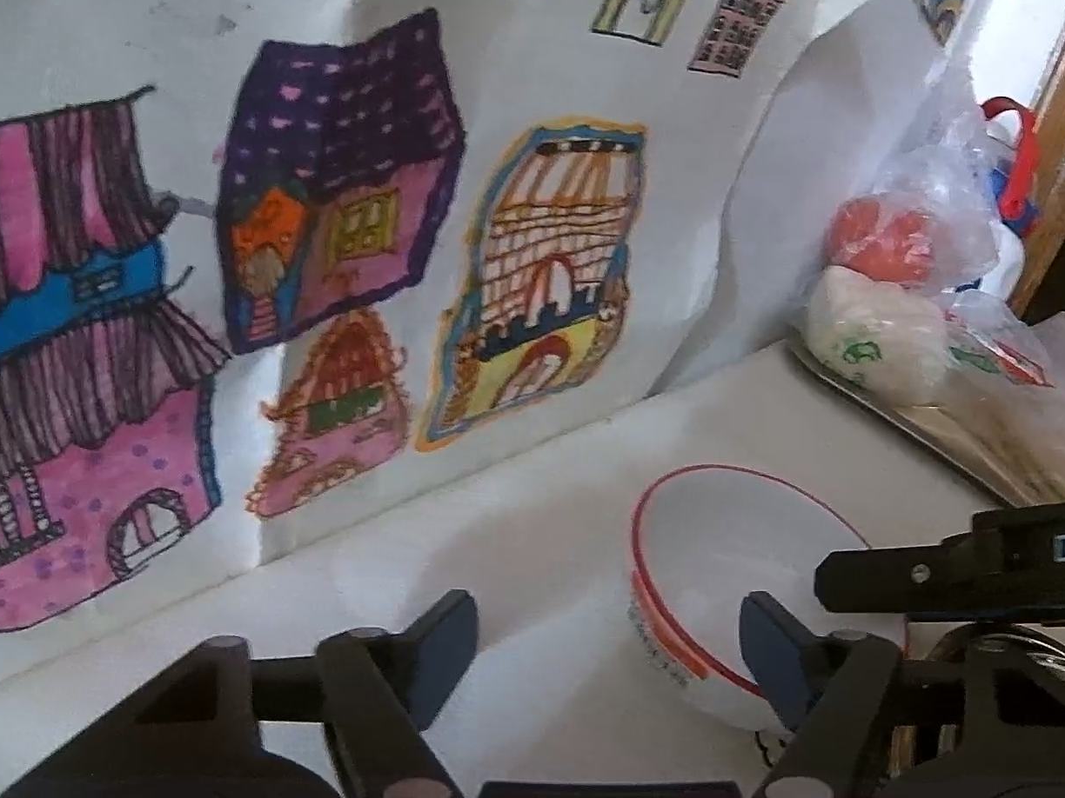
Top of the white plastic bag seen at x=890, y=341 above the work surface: 66 mm
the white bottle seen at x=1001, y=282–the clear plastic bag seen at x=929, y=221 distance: 95 mm
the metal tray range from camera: 334 mm
